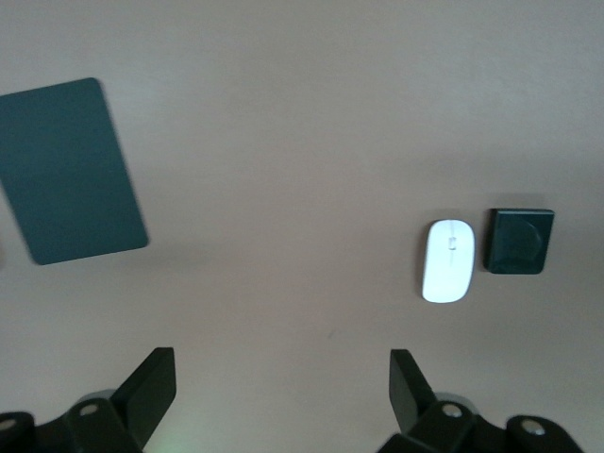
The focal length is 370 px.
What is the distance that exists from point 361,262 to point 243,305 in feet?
0.554

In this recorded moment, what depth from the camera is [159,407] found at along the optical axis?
0.444 ft

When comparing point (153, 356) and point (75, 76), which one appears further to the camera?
point (75, 76)

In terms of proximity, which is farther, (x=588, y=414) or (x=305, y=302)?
(x=588, y=414)

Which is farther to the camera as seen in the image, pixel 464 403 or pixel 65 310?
pixel 464 403

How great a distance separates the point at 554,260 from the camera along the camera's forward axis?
47.7 cm

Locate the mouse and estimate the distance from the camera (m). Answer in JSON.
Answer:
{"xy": [447, 260], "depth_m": 0.451}

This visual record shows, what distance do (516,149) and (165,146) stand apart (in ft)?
1.387

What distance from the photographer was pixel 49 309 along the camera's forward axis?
19.66 inches

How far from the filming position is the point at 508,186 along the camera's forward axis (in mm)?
450

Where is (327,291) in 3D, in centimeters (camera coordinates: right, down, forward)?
(2.9, 8.1, 49.0)

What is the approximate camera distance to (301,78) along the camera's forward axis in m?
0.416

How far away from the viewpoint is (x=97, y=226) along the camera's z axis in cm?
46.4

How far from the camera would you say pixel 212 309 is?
0.498 metres

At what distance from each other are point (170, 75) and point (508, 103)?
39.2cm

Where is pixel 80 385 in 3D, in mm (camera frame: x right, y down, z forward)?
(-331, 229, 535)

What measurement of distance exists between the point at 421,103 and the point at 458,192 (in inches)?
4.63

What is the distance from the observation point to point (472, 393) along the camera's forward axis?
536mm
